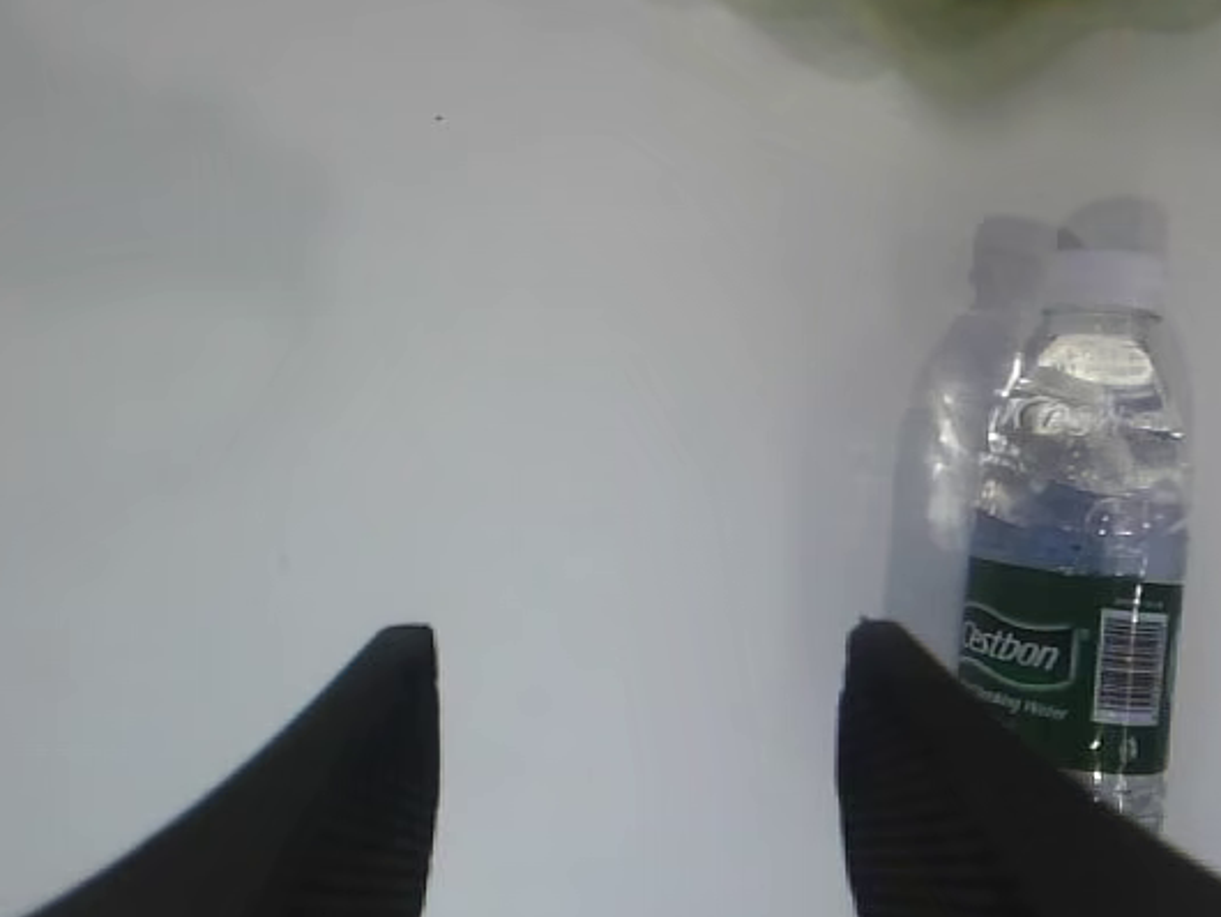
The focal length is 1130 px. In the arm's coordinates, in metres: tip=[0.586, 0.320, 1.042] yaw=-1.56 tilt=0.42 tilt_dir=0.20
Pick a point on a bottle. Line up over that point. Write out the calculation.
Bottle: at (1079, 554)
Going straight down, the gripper lands at: (690, 536)
Gap right in the image: about 0.109 m
Gap up in the image: about 0.002 m
Image right, in the arm's axes = (cos(yaw), sin(yaw)) = (cos(-1.56), sin(-1.56)) = (0.011, -1.000)
Image up, in the arm's axes = (-sin(yaw), cos(yaw)) = (1.000, 0.011)
Move = gap right * image right + gap up * image up = 0.109 * (0.011, -1.000) + 0.002 * (1.000, 0.011) = (0.003, -0.109) m
Goal = tip + move = (0.586, 0.320) + (0.003, -0.109) = (0.589, 0.211) m
Distance to move = sqrt(0.003^2 + (-0.109)^2) = 0.109 m
Already lined up (within 0.02 m)? 0.109 >= 0.02, so no
